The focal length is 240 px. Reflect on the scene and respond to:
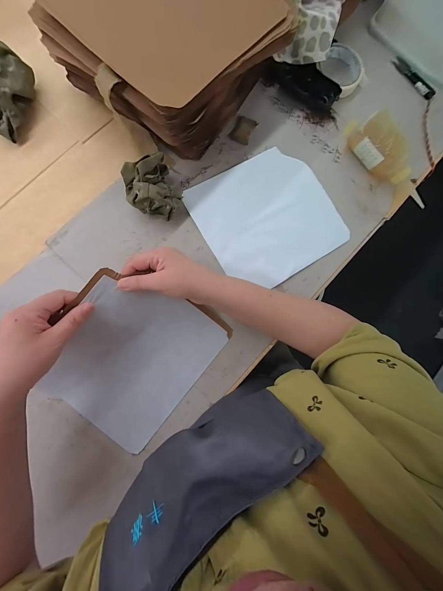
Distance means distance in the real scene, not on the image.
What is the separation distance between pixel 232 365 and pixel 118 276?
21.6 centimetres

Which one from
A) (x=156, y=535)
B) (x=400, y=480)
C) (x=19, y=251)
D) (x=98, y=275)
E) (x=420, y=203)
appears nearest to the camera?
(x=400, y=480)

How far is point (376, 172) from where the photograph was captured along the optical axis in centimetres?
41.7

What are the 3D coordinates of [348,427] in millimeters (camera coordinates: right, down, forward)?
(106, 110, 198)

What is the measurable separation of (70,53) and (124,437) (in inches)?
20.84

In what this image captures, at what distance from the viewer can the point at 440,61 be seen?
1.402 ft

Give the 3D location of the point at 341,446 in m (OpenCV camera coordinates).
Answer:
(0.098, 0.124, 0.194)

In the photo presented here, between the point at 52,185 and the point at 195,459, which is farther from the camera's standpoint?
the point at 52,185

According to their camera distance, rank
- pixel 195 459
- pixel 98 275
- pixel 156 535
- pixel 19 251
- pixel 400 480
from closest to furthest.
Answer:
pixel 400 480
pixel 156 535
pixel 195 459
pixel 98 275
pixel 19 251

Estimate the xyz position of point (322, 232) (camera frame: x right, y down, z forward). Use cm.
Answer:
(17.1, -10.7, 40.3)

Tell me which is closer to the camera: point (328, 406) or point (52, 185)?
point (328, 406)

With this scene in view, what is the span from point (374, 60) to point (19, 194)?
2.187 feet

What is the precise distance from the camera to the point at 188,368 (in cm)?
37.1

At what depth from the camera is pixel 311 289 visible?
40.2 centimetres

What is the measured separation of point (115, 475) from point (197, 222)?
402 millimetres

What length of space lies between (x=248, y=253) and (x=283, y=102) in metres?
0.29

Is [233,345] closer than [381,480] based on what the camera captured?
No

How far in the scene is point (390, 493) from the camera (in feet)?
0.51

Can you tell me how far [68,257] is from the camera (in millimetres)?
371

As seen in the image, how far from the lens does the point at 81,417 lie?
1.162 feet

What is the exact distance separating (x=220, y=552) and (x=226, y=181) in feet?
1.49

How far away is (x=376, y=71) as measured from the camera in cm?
44.0

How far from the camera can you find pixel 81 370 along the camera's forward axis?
1.147 feet
